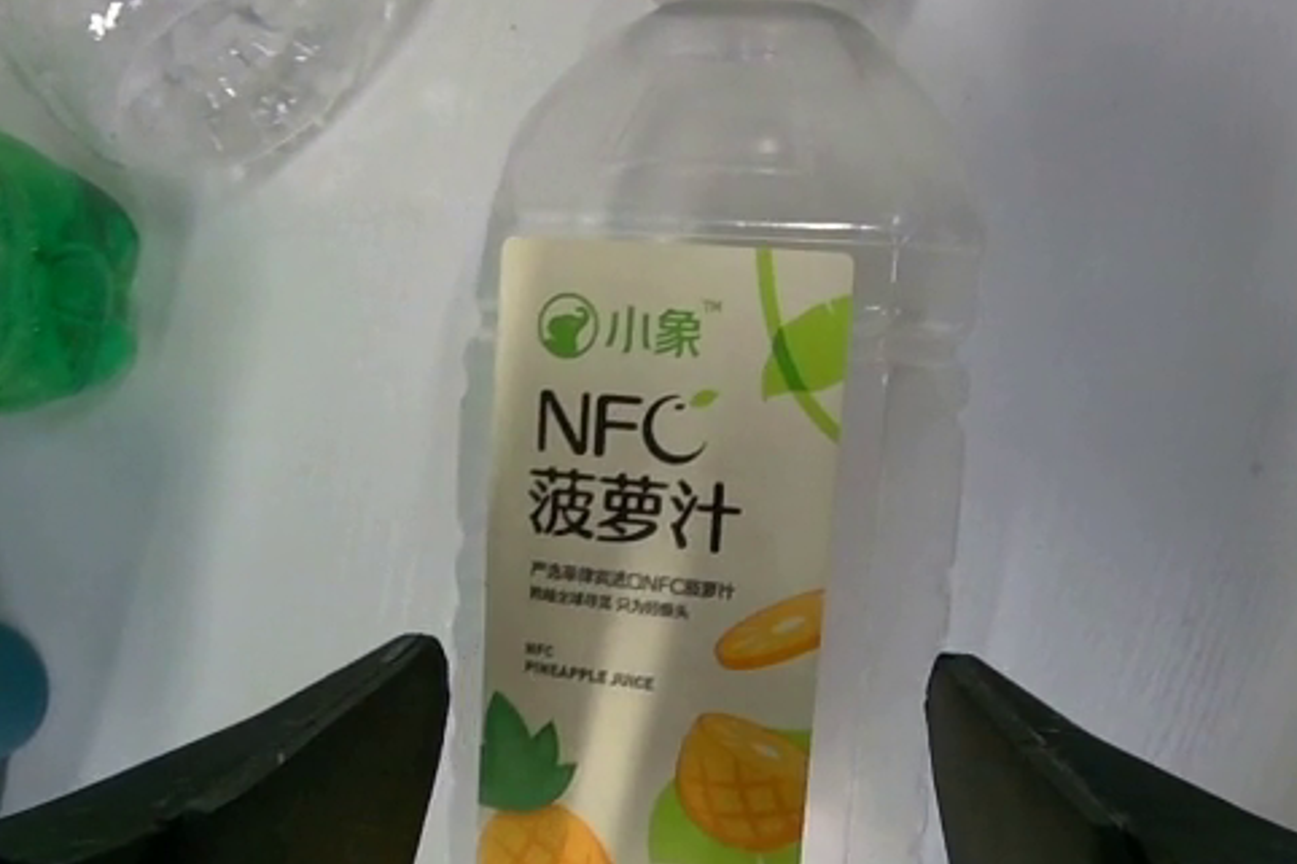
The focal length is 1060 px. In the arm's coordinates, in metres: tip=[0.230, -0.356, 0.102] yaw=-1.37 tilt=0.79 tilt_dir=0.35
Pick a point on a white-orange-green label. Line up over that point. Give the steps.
White-orange-green label: pixel (698, 569)
Where the gripper would land: (688, 660)
Error right in the image ≈ 0.002 m
Error up in the image ≈ 0.014 m
Image right, in the arm's axes = (cos(yaw), sin(yaw)) = (cos(-1.37), sin(-1.37)) = (0.199, -0.980)
Image up, in the arm's axes = (-sin(yaw), cos(yaw)) = (0.980, 0.199)
Move = error right × image right + error up × image up = 0.002 × (0.199, -0.980) + 0.014 × (0.980, 0.199) = (0.014, 0.001) m
New position = tip + move = (0.230, -0.356) + (0.014, 0.001) = (0.244, -0.355) m
Distance to move = √(0.014² + 0.001²) = 0.014 m
Lined up before moving (within 0.02 m)? 0.014 < 0.02, so yes
